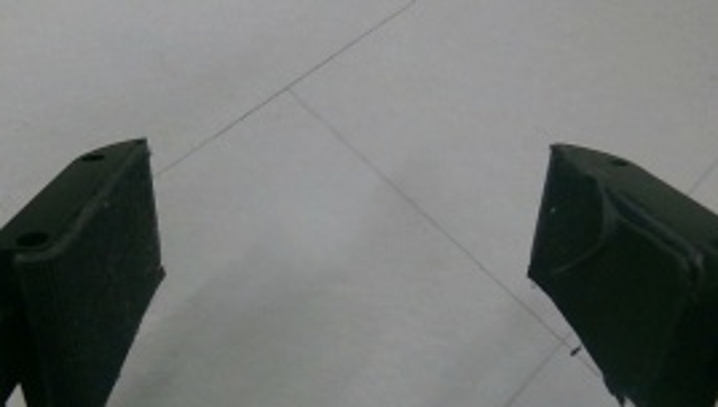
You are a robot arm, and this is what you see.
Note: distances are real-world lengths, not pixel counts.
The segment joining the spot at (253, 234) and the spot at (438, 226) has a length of 2 in.
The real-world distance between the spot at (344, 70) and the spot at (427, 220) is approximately 2 in.
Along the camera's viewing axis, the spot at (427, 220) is 6 in out.
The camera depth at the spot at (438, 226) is 6 in.
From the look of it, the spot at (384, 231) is 6 in from the camera.
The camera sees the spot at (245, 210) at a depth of 5 in.
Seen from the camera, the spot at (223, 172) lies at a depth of 6 in.
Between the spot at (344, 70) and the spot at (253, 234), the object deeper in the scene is the spot at (344, 70).
